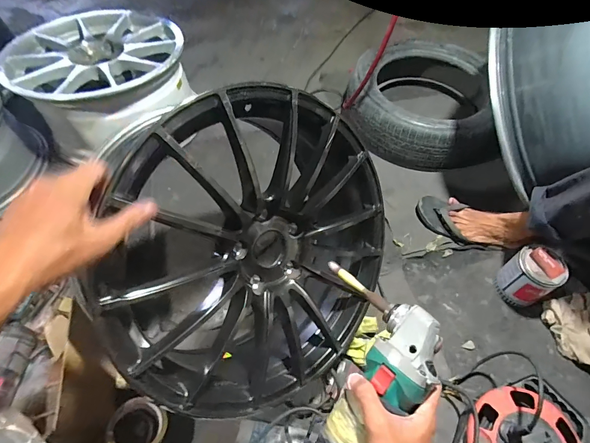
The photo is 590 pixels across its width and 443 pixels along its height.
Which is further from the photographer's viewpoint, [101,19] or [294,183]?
[101,19]

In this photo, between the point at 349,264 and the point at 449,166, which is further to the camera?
the point at 449,166

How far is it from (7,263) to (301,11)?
1755 mm

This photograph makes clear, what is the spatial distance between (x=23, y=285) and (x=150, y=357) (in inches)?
7.32

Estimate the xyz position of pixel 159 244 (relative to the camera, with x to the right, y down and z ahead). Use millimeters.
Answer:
(-361, 61, 974)

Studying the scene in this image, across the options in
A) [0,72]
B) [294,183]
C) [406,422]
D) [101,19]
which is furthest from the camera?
[101,19]

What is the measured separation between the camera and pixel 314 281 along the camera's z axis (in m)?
0.743

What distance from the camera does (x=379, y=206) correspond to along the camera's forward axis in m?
0.656

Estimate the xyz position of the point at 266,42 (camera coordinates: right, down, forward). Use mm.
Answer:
(-116, -787, 1521)

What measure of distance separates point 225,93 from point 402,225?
2.102 feet

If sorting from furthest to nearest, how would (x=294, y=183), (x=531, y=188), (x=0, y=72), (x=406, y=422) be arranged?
(x=0, y=72)
(x=531, y=188)
(x=294, y=183)
(x=406, y=422)

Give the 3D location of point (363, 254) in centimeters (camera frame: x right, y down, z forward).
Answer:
(14.4, 6.7, 69.1)

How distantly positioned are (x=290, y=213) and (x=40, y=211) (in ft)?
1.053

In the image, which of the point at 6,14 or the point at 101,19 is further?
the point at 6,14

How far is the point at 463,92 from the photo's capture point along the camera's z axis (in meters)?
1.201

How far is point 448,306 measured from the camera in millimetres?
798

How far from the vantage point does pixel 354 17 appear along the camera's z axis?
159.8cm

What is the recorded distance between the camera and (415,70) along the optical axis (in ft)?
3.954

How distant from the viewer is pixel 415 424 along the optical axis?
0.339 meters

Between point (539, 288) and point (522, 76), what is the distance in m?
0.456

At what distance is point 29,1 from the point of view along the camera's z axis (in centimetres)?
174.6

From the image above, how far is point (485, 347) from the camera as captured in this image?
0.735 metres

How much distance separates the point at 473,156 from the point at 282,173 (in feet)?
2.598
